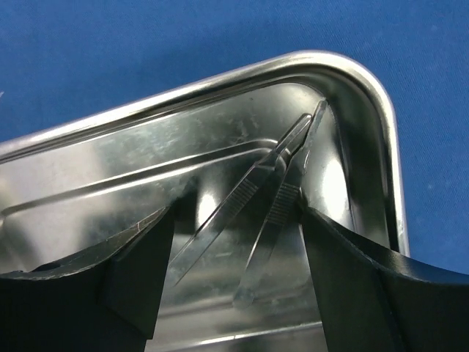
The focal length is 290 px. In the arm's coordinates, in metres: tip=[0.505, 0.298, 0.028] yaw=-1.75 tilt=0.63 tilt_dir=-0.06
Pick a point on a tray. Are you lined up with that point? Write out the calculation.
Tray: pixel (80, 180)
Spot straight below the gripper: (237, 214)
Error right in the picture ≈ -0.083 m
Error up in the picture ≈ 0.017 m
Picture right, in the arm's axes = (cos(yaw), sin(yaw)) = (cos(-1.75), sin(-1.75)) = (-0.178, -0.984)
Picture up, in the arm's axes = (-sin(yaw), cos(yaw)) = (0.984, -0.178)
Move = error right × picture right + error up × picture up = -0.083 × (-0.178, -0.984) + 0.017 × (0.984, -0.178) = (0.032, 0.079) m
Target = tip + move = (0.505, 0.298) + (0.032, 0.079) = (0.537, 0.377) m
Length of the move = √(0.032² + 0.079²) = 0.085 m
Lined up (within 0.02 m)? 0.085 ≥ 0.02, so no
